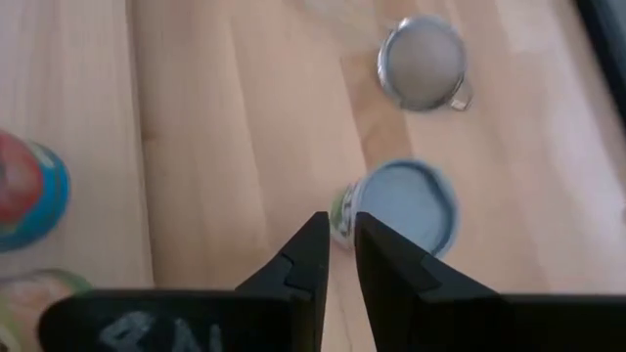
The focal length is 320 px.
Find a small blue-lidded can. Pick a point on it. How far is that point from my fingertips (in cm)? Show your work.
Where the fingertips would meet: at (343, 230), depth ~ 10.9 cm
Small blue-lidded can: at (33, 171), depth ~ 16.0 cm
Forward = object depth - fingertip depth = 16.0 - 10.9 = 5.1 cm
Right of the fingertips ~ -15.3 cm
Down from the fingertips ~ -2.1 cm
Straight-line distance = sqrt(forward**2 + right**2 + down**2) = sqrt(5.1**2 + (-15.3)**2 + (-2.1)**2) = 16.3 cm
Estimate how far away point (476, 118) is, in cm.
31.7
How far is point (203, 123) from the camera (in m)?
0.27
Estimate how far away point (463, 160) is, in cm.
30.3
